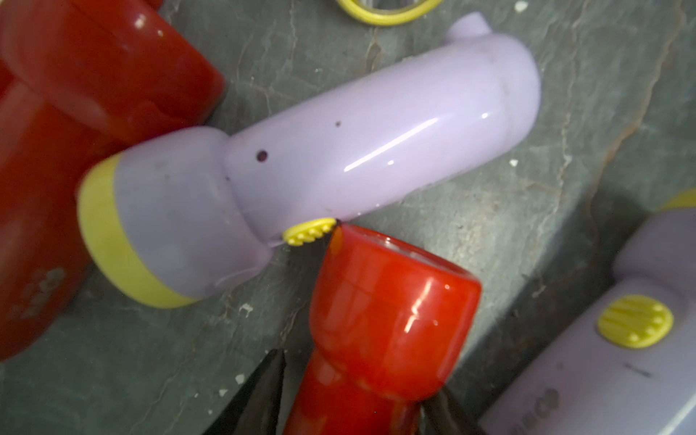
**Can you estimate how far pixel (237, 360) is from the red flashlight located at (392, 312) in m?**
0.079m

**Can you estimate how far pixel (495, 172) is from pixel (112, 386) in m?**
0.179m

**Can you estimate how far pixel (147, 316) is from pixel (577, 388) in m?**
0.155m

**Can you estimate how far pixel (311, 219) is from pixel (477, 200) in m?**
0.071m

**For this image, determine the depth of the red flashlight located at (392, 312). In m, please.**
0.057m

**Between pixel (311, 219) and pixel (112, 386), which is further from where the shot was taken?**
Pixel (112, 386)

**Depth to pixel (577, 388), please. In m, please.**
0.073m

**What depth would a depth sensor at the camera report for pixel (495, 172) in m?**
0.098m

